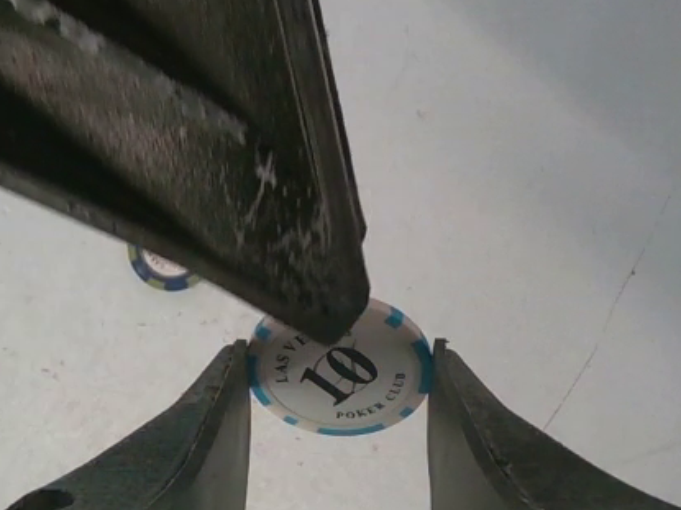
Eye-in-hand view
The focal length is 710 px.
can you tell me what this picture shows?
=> a dark gripper is holding a white and blue las vegas poker club chip marked 10 over a pale surface, with another chip partly hidden behind a dark, worn part at the top left.
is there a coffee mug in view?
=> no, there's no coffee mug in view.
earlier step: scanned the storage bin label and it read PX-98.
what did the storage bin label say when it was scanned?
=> the bin label read PX-98.
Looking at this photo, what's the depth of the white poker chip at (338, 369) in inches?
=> Approximately 5.7 in.
